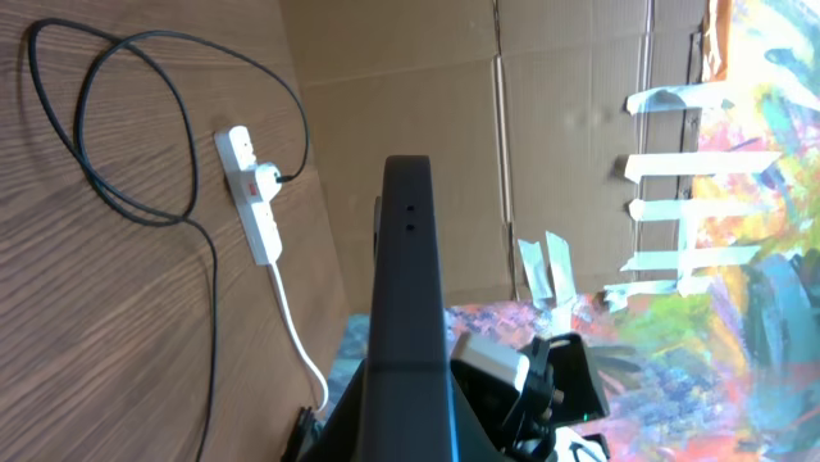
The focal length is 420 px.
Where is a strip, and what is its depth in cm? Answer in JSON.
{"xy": [673, 164], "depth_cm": 96.1}
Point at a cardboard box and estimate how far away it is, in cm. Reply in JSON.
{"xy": [405, 89], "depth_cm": 93.3}
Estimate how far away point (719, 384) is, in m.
1.180
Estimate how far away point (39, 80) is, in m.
0.322
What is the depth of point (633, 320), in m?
1.121
